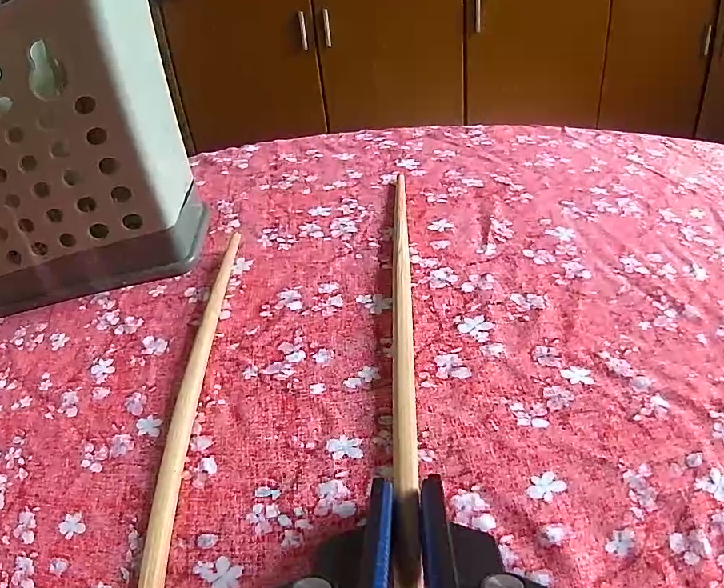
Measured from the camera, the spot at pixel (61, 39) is 5 in away.
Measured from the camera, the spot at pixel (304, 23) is 44 in away.
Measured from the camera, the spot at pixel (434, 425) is 6 in away.
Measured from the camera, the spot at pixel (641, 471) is 5 in away.
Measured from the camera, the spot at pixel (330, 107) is 50 in away.
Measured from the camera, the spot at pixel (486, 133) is 12 in away.
